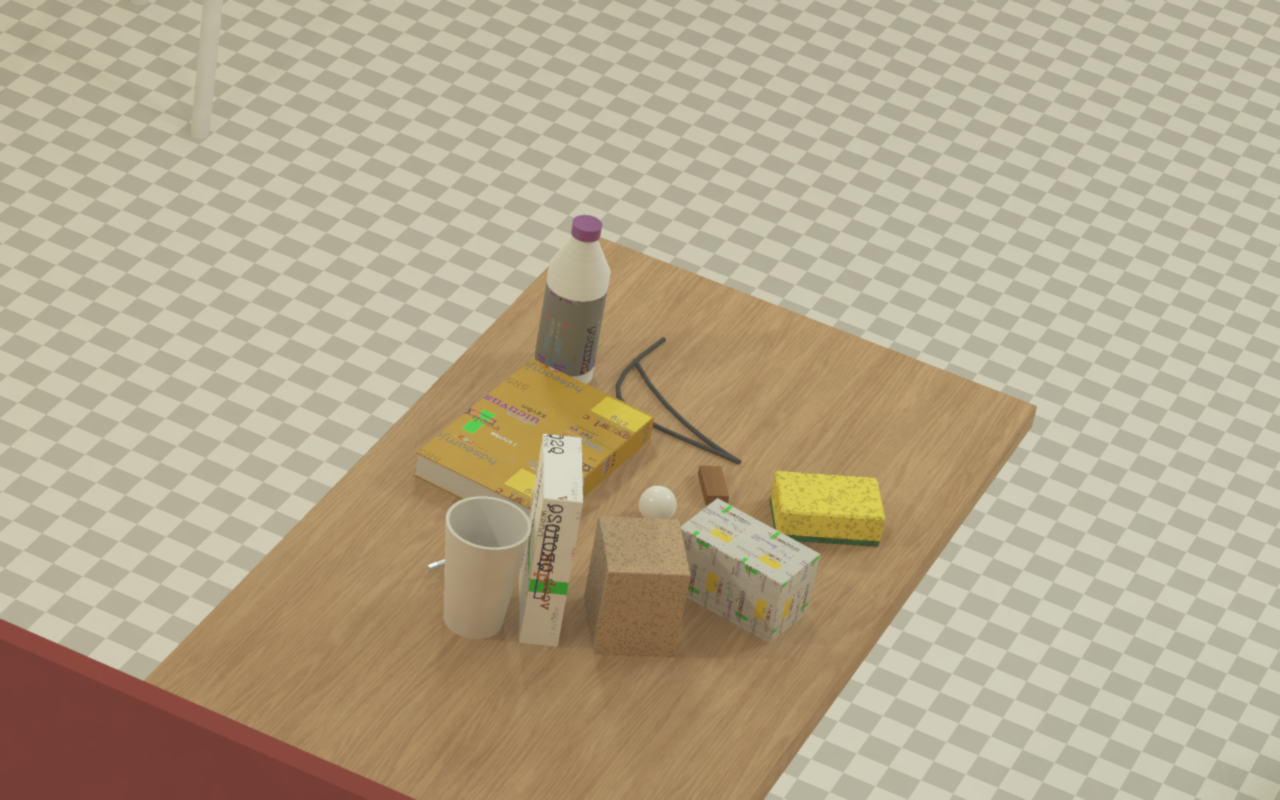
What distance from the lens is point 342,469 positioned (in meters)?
5.257

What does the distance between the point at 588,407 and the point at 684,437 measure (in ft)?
0.337

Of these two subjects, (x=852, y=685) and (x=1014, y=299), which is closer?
(x=852, y=685)

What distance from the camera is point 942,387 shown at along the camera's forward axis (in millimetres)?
4124

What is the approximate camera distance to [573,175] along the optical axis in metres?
5.927

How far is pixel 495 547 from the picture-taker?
11.834ft

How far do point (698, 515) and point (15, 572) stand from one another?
58.40 inches

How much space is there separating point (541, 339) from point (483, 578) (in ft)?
1.451

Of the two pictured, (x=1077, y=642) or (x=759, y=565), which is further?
(x=1077, y=642)

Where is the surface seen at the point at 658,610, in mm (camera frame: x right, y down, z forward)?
(17, 193, 3664)

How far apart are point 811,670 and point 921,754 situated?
1.273m

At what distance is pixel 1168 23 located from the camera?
657.7cm

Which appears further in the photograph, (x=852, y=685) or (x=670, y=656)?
(x=852, y=685)

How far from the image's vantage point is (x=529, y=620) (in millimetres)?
3667

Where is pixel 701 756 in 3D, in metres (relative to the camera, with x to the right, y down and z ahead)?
(0.055, 0.321, 3.592)

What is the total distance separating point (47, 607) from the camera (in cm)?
493.9

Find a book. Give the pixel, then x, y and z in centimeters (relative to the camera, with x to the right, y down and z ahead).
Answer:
[515,430], at (-12.2, 3.0, 390.4)

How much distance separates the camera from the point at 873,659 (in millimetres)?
5099
